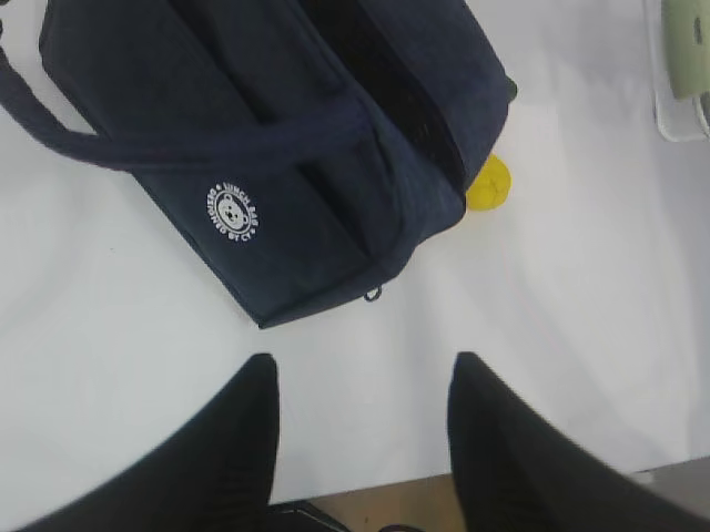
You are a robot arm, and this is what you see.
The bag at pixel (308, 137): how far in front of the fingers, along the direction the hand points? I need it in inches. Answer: 5.9
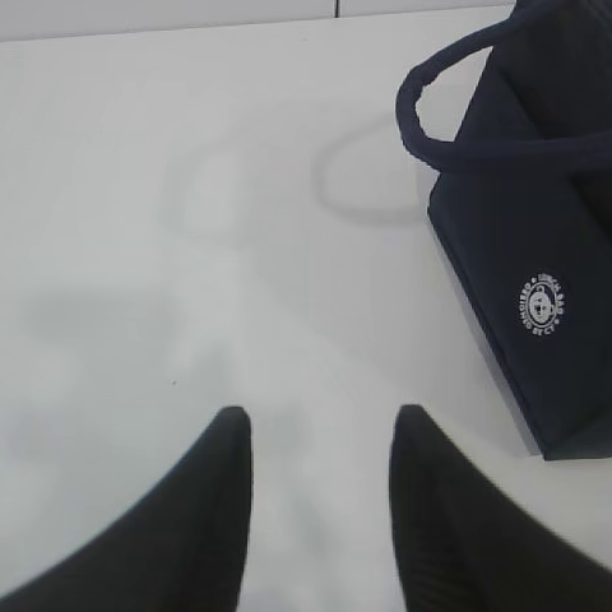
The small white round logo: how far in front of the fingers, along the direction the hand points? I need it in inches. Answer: 8.5
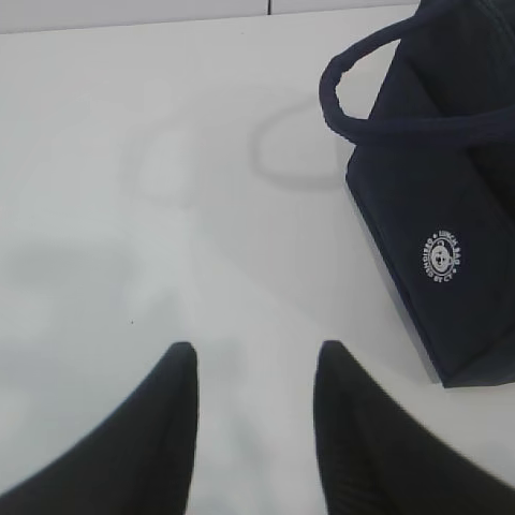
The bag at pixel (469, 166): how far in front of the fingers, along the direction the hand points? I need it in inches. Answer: 7.8
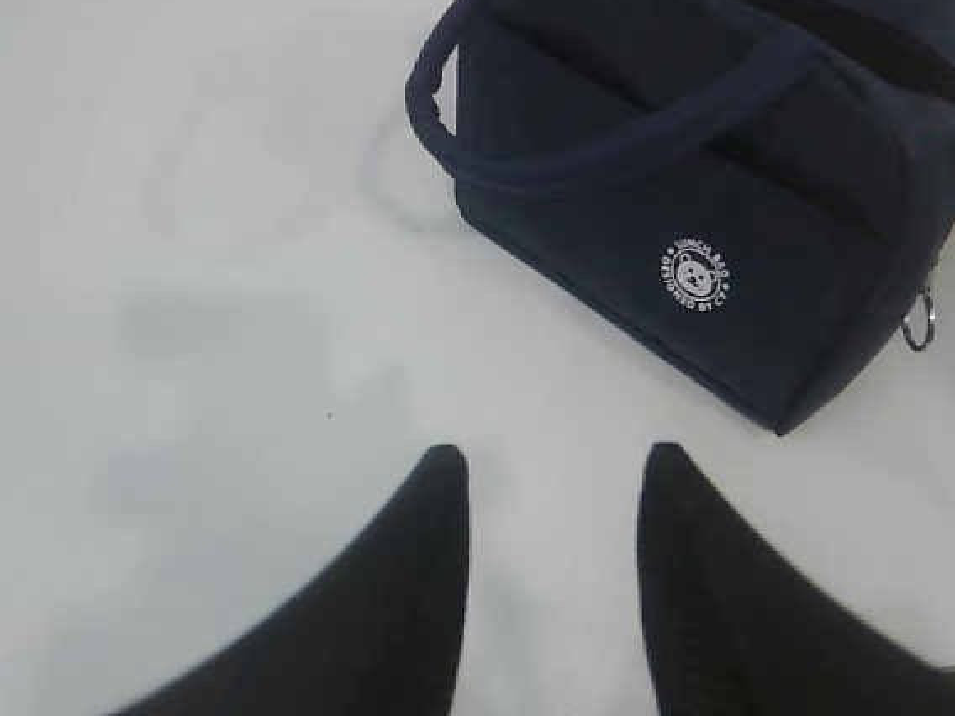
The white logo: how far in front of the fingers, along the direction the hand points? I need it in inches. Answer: 10.3
